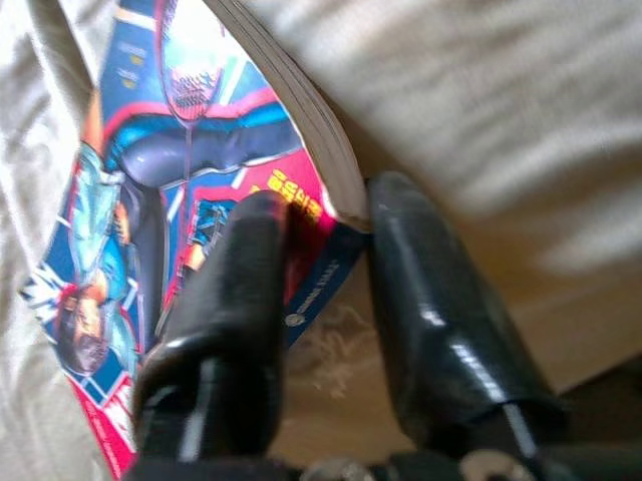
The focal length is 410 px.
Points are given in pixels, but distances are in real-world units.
Distance from the point at (192, 165) to the point at (37, 313)? A rough figure will do. Don't use digits.
Answer: Seven inches.
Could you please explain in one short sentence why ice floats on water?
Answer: Ice floats because it is less dense than liquid water.
What's nearer the camera in this picture, the point at (318, 278) or the point at (294, 73)?
Answer: The point at (318, 278).
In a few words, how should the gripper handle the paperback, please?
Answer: Grip gently, without bending the pages.
How much distance separates the camera from the point at (588, 265)? A rough figure will do. Don't use digits.
Answer: Four inches.
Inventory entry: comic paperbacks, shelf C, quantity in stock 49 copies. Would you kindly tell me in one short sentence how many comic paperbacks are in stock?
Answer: There are 49 copies in stock.
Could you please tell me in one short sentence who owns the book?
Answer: I can't tell from the photo who owns the book.
Looking at this photo, is the book at (170, 190) or the point at (60, 360) farther from where the picture was taken?
Answer: The point at (60, 360).
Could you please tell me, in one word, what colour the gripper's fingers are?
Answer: Black
